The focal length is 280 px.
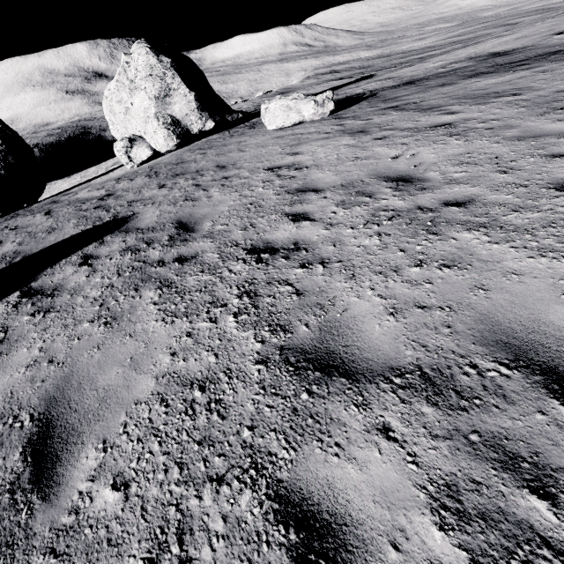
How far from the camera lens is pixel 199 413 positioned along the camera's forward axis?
2330mm

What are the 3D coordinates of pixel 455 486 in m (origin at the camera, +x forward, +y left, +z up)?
(1.60, -0.98, -1.16)

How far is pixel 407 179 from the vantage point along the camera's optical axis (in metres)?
4.90

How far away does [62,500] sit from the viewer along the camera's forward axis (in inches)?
80.4

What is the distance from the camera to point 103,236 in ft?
20.6

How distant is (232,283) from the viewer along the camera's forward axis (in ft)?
12.1

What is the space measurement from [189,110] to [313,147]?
12.3 m

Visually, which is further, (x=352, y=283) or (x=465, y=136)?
(x=465, y=136)

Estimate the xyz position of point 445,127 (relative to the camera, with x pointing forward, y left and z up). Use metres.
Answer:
(6.55, -3.80, 3.59)

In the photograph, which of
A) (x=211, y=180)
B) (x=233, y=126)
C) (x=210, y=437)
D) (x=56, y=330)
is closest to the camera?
(x=210, y=437)

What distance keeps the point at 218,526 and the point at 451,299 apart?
2.54 metres

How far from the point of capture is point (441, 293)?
2.72 m

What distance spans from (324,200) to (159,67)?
17.3 m

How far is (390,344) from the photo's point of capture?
242 centimetres

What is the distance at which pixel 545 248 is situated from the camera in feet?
9.32

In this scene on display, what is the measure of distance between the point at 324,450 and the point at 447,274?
2.10 meters

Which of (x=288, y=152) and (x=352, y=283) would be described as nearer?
(x=352, y=283)

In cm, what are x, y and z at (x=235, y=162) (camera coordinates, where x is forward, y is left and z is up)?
(902, 148, 382)

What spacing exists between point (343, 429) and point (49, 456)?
243 centimetres

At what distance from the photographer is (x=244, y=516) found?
1716mm

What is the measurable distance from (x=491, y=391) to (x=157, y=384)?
2730 mm

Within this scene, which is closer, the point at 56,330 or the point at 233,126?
the point at 56,330

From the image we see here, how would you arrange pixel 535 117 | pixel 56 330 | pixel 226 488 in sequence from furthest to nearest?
1. pixel 535 117
2. pixel 56 330
3. pixel 226 488
